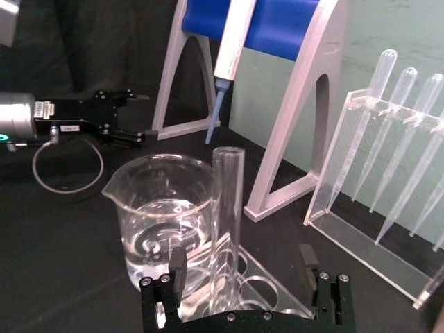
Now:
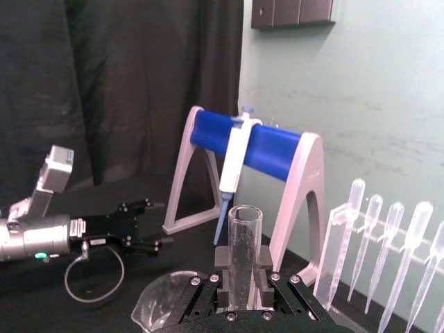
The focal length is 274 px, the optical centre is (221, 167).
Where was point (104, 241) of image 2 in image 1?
[77, 127]
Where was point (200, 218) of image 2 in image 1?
[191, 126]
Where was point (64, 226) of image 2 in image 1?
[26, 105]
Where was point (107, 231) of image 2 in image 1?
[81, 117]
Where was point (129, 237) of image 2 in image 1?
[107, 125]
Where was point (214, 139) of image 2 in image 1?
[209, 20]
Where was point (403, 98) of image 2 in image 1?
out of view
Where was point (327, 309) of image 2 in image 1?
[325, 214]
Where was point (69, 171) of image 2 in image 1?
[14, 11]
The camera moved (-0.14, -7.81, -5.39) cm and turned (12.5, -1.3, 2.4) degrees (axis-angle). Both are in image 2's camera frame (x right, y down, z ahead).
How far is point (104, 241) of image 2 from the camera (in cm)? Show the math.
Match in image 1: (77, 127)
Lens distortion: small
With the camera's turn undone = (77, 127) rotated by (-12.5, 1.3, -2.4) degrees = (85, 193)
Shift in y = 193 − 241 = -48 px
Pixels from centre = 193 − 167 = 26 px
Depth = (focal length × move down − pixels from centre × move ahead) ÷ shift = (274 × (-7.81) − 26 × (-5.39)) ÷ (-48) = (-2139.94 − (-140.14)) ÷ (-48) = -1999.8 ÷ (-48) = 41.7 cm
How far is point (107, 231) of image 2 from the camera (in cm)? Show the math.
Match in image 1: (81, 117)
Lens distortion: small
With the camera's turn undone = (81, 117) rotated by (-12.5, 1.3, -2.4) degrees = (90, 183)
Shift in y = 183 − 231 = -48 px
Pixels from centre = 183 − 167 = 16 px
Depth = (focal length × move down − pixels from centre × move ahead) ÷ shift = (274 × (-7.81) − 16 × (-5.39)) ÷ (-48) = (-2139.94 − (-86.24)) ÷ (-48) = -2053.7 ÷ (-48) = 42.8 cm
